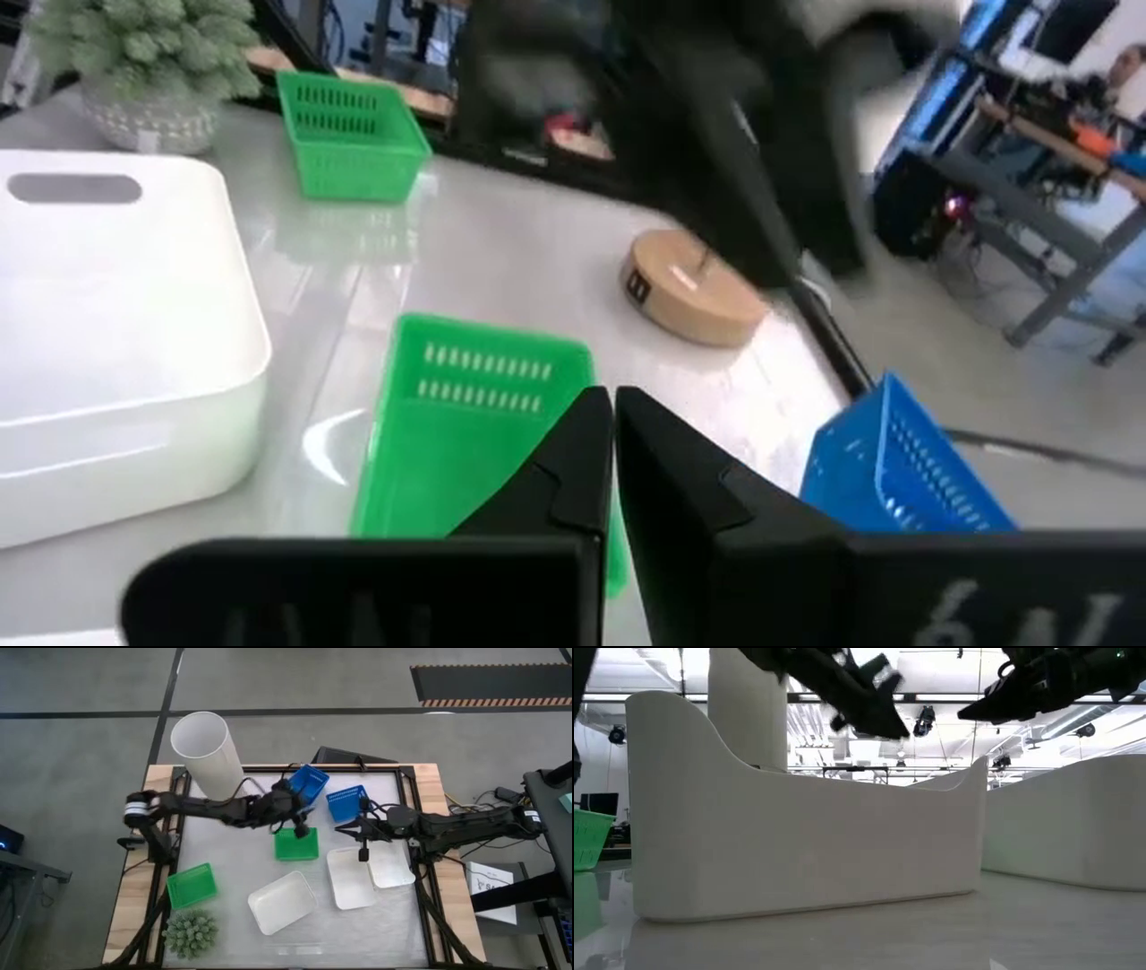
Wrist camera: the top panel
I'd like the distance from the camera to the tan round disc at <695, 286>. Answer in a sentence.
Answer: The range from the camera to the tan round disc at <695, 286> is 20.1 inches.
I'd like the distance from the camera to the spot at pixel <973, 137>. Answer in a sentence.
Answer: The range from the camera to the spot at pixel <973, 137> is 140.2 inches.
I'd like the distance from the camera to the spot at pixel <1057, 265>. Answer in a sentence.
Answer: The range from the camera to the spot at pixel <1057, 265> is 123.4 inches.
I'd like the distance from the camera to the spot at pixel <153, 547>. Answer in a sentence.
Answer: The range from the camera to the spot at pixel <153, 547> is 9.9 inches.
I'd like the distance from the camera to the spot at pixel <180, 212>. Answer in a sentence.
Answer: The range from the camera to the spot at pixel <180, 212> is 13.9 inches.
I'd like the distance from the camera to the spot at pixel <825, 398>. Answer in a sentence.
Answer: The range from the camera to the spot at pixel <825, 398> is 19.6 inches.
